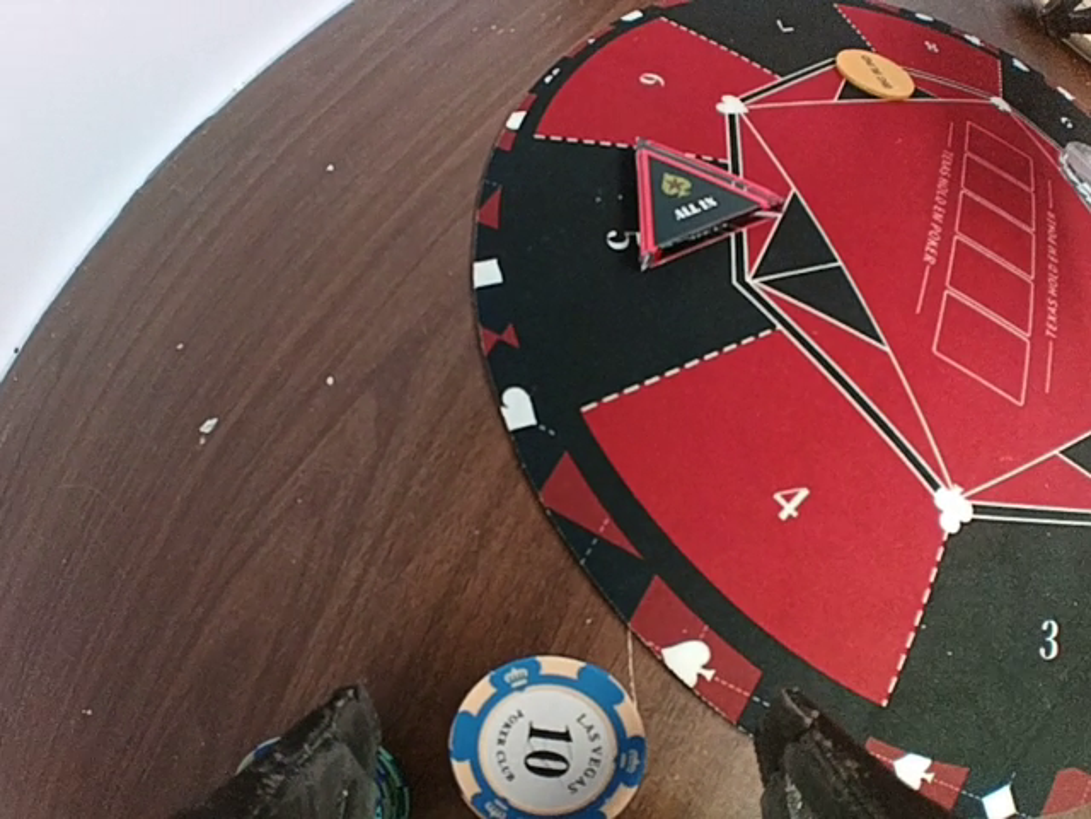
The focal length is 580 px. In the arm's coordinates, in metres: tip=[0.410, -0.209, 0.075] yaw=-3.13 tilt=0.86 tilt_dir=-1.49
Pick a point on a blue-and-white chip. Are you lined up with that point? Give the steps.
Blue-and-white chip: pixel (548, 734)
Where the gripper would land if lowered straight down: (574, 718)
Error right in the picture ≈ -0.005 m
Error up in the picture ≈ -0.003 m
Picture right, in the arm's axes = (cos(yaw), sin(yaw)) = (cos(-3.13), sin(-3.13)) = (-1.000, -0.012)
Picture up, in the arm's axes = (-sin(yaw), cos(yaw)) = (0.012, -1.000)
Move = error right × picture right + error up × picture up = -0.005 × (-1.000, -0.012) + (-0.003) × (0.012, -1.000) = (0.005, 0.003) m
Target = tip + move = (0.410, -0.209) + (0.005, 0.003) = (0.415, -0.206) m
Length of the move = √(0.005² + 0.003²) = 0.006 m
Lined up (within 0.02 m)? 0.006 < 0.02, so yes
